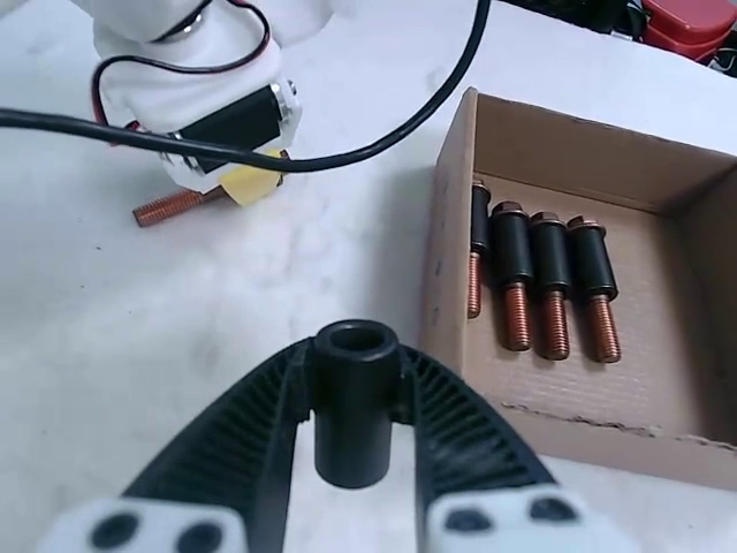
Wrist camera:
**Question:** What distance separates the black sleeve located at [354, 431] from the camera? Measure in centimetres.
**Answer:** 12 centimetres

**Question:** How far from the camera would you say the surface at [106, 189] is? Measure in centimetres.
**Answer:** 24 centimetres

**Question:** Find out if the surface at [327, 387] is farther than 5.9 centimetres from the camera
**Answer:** yes

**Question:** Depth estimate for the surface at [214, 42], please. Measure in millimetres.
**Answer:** 165 millimetres

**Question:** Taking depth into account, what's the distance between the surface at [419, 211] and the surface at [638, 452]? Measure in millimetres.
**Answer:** 146 millimetres

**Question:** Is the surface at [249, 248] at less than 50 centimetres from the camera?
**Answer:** yes

